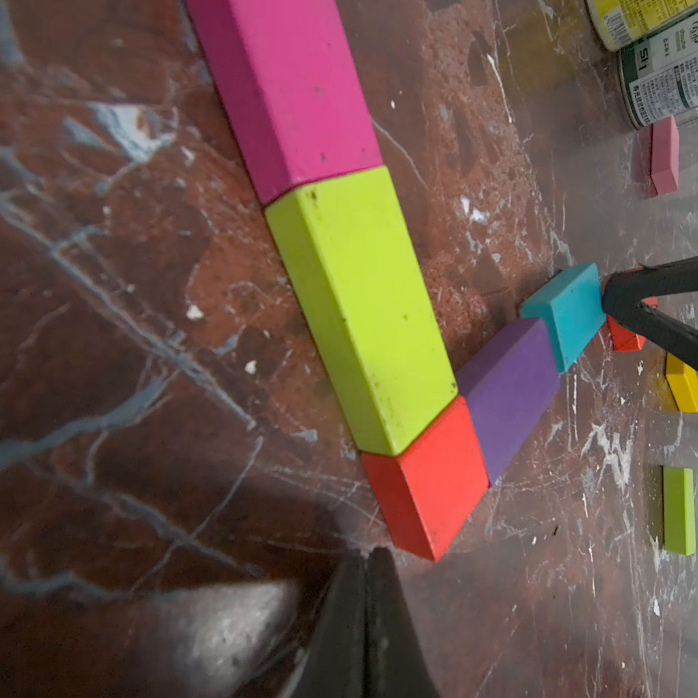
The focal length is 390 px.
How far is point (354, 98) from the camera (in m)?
0.089
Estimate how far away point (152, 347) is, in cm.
7.2
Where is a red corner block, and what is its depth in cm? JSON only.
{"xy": [430, 483], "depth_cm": 9.9}
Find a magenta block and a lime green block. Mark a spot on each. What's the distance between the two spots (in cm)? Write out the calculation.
Magenta block: at (274, 45), depth ≈ 7.6 cm
Lime green block: at (337, 224), depth ≈ 8.4 cm
Difference across the image ≈ 3.2 cm
Depth difference = 8.4 − 7.6 = 0.8 cm
Total distance = √(difference across the image² + depth difference²) = √(3.2² + 0.8²) = 3.3 cm
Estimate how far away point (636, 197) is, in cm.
30.9
